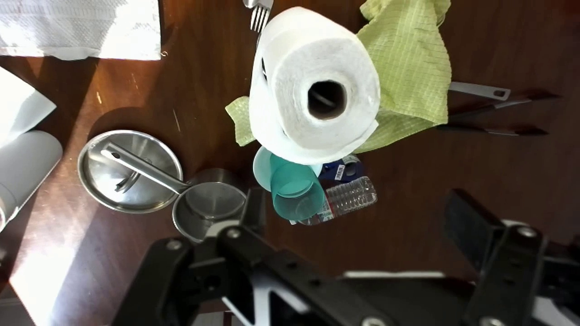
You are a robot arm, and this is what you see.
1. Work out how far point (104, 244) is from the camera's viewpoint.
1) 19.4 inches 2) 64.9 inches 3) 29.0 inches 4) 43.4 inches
3
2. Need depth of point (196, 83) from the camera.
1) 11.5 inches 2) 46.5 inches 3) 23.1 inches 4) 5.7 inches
3
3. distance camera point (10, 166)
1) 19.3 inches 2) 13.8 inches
1
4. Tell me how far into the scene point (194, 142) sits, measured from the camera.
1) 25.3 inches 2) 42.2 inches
1
